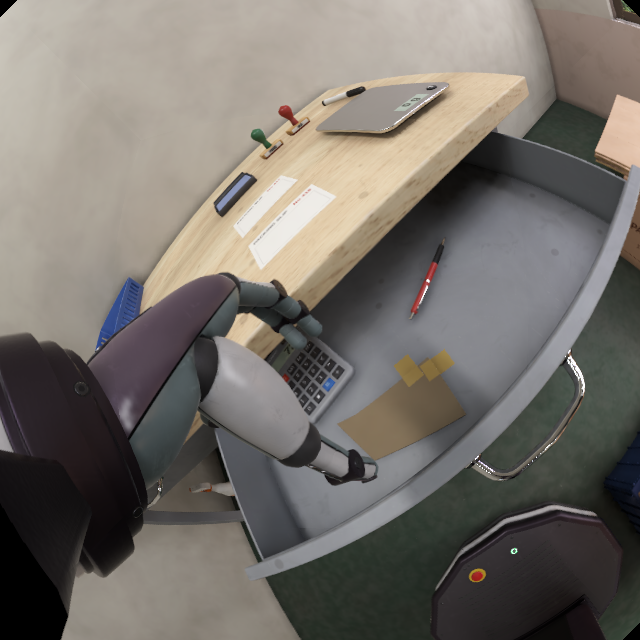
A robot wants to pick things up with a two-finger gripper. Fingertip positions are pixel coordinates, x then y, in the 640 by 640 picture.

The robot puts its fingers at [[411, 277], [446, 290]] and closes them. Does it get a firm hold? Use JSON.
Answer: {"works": true}

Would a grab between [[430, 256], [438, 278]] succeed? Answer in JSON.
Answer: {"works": false, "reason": "slips"}

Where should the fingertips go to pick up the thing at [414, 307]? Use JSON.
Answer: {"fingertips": [[421, 273], [441, 277]]}

